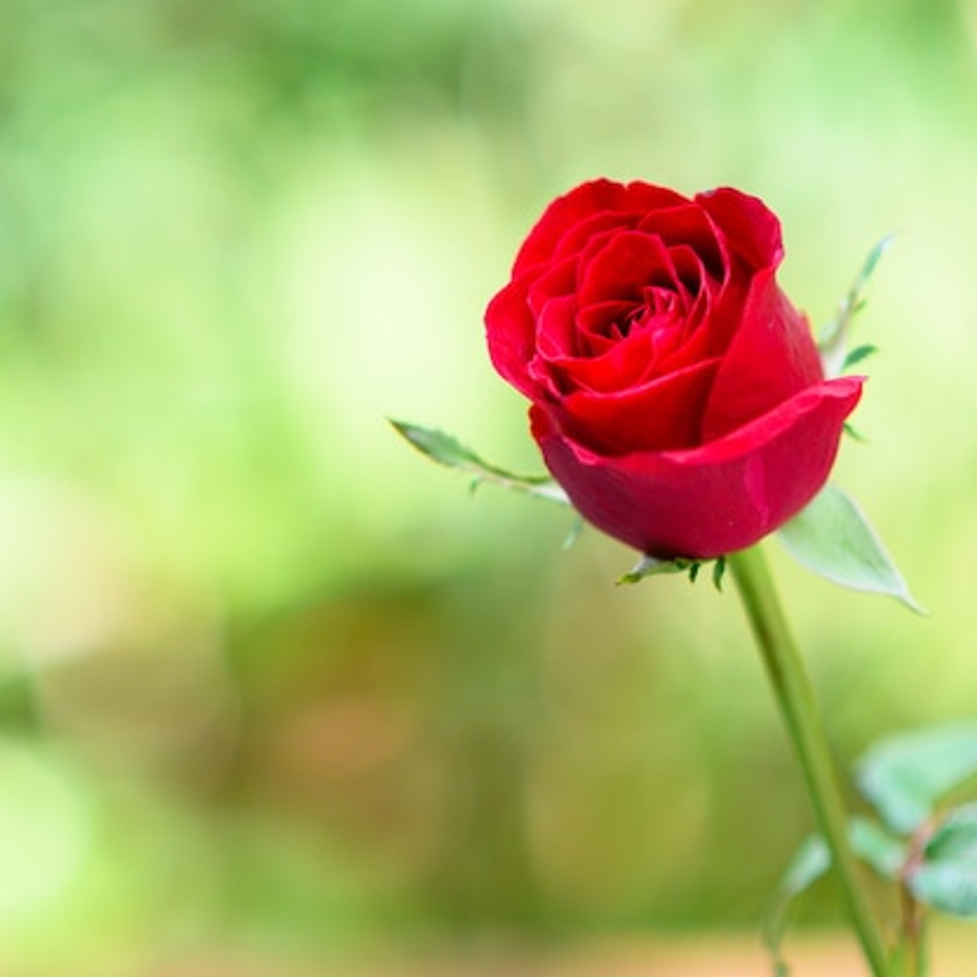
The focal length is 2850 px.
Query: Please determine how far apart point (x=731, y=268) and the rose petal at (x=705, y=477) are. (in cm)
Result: 3.3 cm
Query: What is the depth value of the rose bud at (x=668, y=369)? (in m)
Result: 0.392 m
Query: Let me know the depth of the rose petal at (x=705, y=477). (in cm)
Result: 38.7 cm
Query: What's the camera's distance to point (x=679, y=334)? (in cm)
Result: 39.6 cm
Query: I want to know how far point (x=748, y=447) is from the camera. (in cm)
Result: 38.4 cm
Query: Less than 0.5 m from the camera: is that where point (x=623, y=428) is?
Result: Yes
